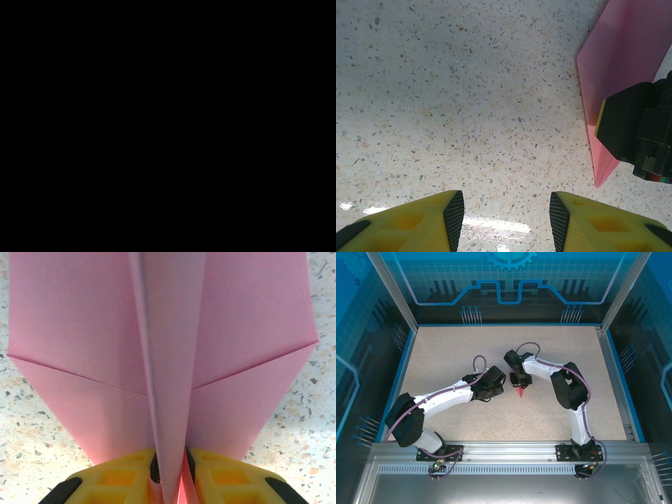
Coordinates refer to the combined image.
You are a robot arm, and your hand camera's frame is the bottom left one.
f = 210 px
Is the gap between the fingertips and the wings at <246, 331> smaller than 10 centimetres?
yes
